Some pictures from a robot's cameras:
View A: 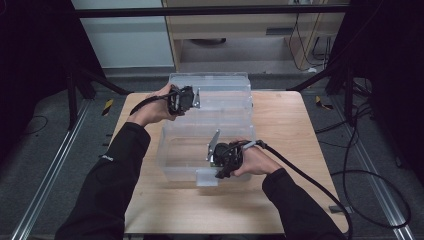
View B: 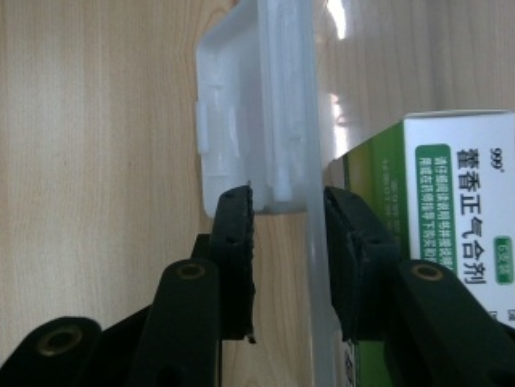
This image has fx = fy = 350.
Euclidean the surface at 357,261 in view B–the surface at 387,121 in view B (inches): 5.1
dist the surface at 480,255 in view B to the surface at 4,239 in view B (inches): 8.4
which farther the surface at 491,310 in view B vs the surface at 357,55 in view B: surface at 357,55 in view B
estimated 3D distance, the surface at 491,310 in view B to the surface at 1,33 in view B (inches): 9.8
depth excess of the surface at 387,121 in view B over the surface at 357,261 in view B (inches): 4.3
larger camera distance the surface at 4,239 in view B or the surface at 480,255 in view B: surface at 4,239 in view B
